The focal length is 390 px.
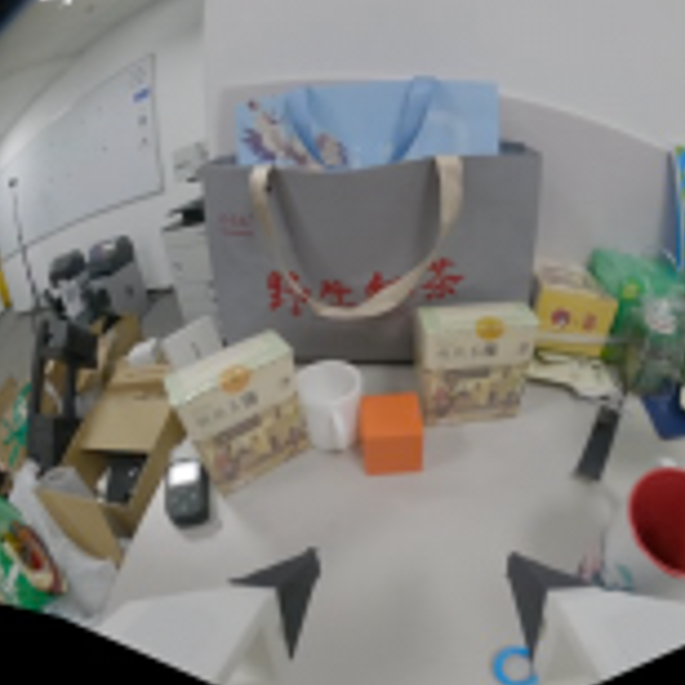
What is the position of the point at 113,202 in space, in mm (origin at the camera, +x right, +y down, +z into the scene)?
(-1902, -1166, 2584)

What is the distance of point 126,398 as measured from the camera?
145.9cm

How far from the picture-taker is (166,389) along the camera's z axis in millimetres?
272

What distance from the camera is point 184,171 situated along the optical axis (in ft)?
6.105

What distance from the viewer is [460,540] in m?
0.250

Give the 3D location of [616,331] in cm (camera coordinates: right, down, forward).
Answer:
(31.0, -2.0, 36.7)

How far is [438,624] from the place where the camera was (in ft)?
0.644

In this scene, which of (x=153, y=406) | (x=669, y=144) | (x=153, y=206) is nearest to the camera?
(x=669, y=144)

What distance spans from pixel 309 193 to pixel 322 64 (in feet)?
0.795

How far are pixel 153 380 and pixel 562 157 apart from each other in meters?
1.490

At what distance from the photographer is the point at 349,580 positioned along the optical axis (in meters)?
0.236

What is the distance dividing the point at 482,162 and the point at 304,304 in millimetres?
207

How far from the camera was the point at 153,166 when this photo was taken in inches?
93.38

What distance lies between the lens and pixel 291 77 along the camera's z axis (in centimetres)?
39.4

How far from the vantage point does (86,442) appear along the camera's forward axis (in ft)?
4.177

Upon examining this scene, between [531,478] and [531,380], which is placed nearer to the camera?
[531,478]

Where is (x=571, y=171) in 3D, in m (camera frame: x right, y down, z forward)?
(0.260, -0.214, 0.372)

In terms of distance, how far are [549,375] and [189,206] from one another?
7.368ft

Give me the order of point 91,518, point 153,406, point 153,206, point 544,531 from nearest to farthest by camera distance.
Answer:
point 544,531 → point 91,518 → point 153,406 → point 153,206

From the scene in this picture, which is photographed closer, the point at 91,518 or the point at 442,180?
the point at 442,180

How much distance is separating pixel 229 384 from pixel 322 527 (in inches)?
5.11

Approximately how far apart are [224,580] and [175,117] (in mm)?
2807
